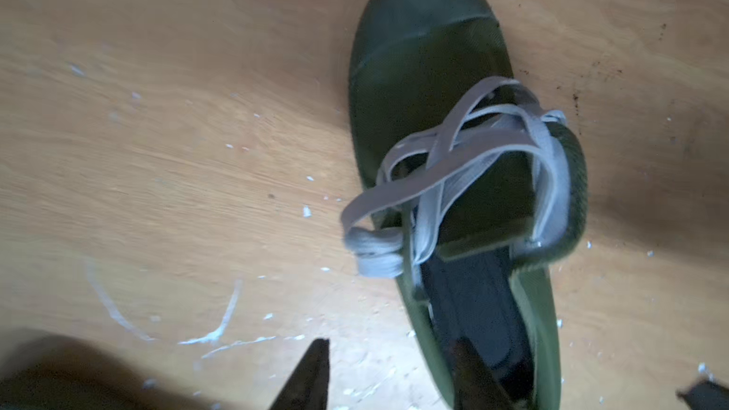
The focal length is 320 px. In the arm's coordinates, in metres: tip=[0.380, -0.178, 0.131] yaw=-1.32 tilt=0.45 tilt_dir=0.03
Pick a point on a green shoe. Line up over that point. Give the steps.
Green shoe: pixel (472, 169)
Where the gripper would land: (363, 246)
Gap right in the image ≈ 0.043 m
Gap up in the image ≈ 0.051 m
Image right, in the arm's axes = (cos(yaw), sin(yaw)) = (cos(-1.32), sin(-1.32)) = (0.248, -0.969)
Image up, in the arm's axes = (-sin(yaw), cos(yaw)) = (0.969, 0.248)
Move = gap right × image right + gap up × image up = 0.043 × (0.248, -0.969) + 0.051 × (0.969, 0.248) = (0.060, -0.029) m
New position = tip + move = (0.380, -0.178) + (0.060, -0.029) = (0.440, -0.207) m
Distance to move = √(0.060² + (-0.029)²) = 0.067 m
Lined up already (within 0.02 m)? 0.067 ≥ 0.02, so no
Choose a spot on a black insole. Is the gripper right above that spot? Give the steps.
Black insole: pixel (472, 301)
Where the gripper would land: (363, 246)
Gap right in the image ≈ 0.055 m
Gap up in the image ≈ -0.015 m
Image right, in the arm's axes = (cos(yaw), sin(yaw)) = (cos(-1.32), sin(-1.32)) = (0.248, -0.969)
Image up, in the arm's axes = (-sin(yaw), cos(yaw)) = (0.969, 0.248)
Move = gap right × image right + gap up × image up = 0.055 × (0.248, -0.969) + (-0.015) × (0.969, 0.248) = (-0.001, -0.057) m
New position = tip + move = (0.380, -0.178) + (-0.001, -0.057) = (0.379, -0.235) m
Distance to move = √((-0.001)² + (-0.057)²) = 0.057 m
Lined up (within 0.02 m)? 0.057 ≥ 0.02, so no
